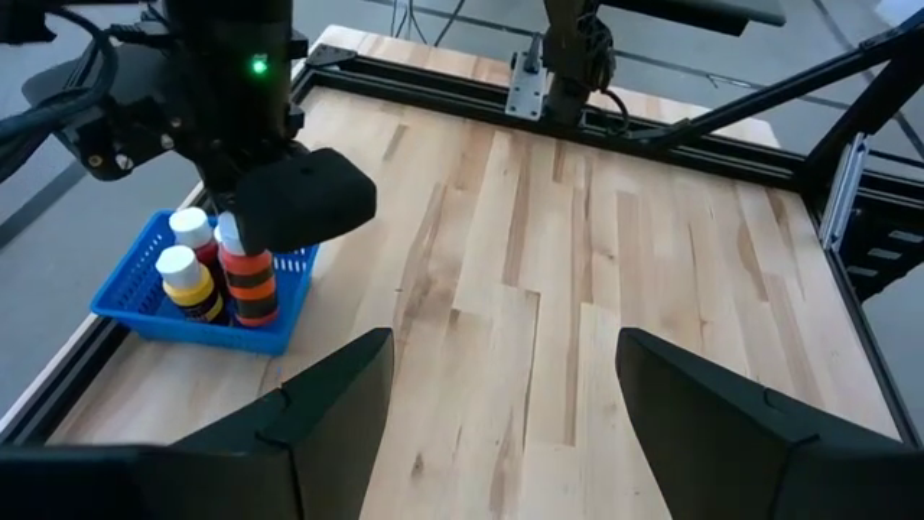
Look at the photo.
Robot, how far forward along the gripper's axis is the bottle located at [249, 273] from your fingertips (centimetres)? Tell me briefly.
Answer:
21.1 cm more.
How far laterally do the gripper fingers have to travel to be aligned with the bottle located at [249, 273] (centimetres)? Tell me briefly.
Answer:
Should be 16.5 cm left.
Relative to the hand, does the blue basket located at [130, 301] fall on the left or right? Tell me briefly.
Answer:
Left, that's it.
Tell me the along-axis distance from the gripper's tips to the blue basket. In centimetres, please. Tell me briefly.
Answer:
The blue basket: 26.4 cm.
